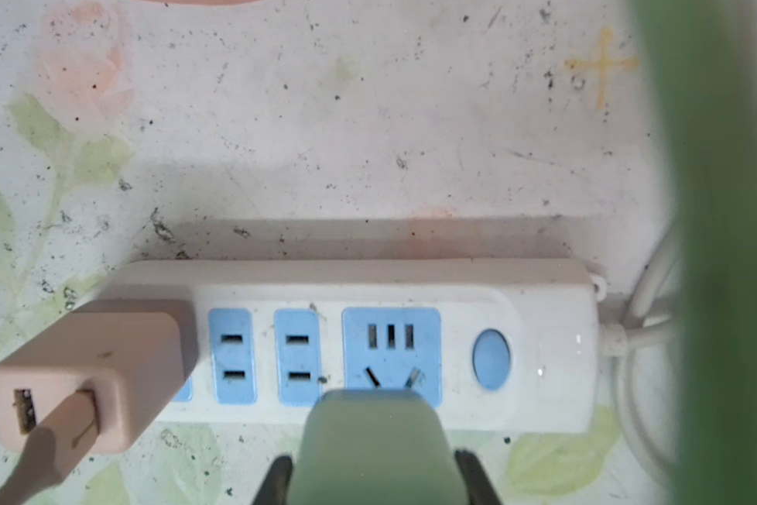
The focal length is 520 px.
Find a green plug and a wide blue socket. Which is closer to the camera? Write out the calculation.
Green plug: pixel (375, 482), depth ≈ 7.2 cm
Wide blue socket: pixel (391, 353), depth ≈ 17.9 cm
Comparison: 7.2 < 17.9
Closer to the camera: green plug
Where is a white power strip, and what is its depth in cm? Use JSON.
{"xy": [371, 285], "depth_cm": 17.7}
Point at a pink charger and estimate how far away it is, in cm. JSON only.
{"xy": [97, 374], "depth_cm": 14.0}
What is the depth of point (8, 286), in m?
0.223
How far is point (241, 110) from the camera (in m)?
0.203
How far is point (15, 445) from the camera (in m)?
0.145
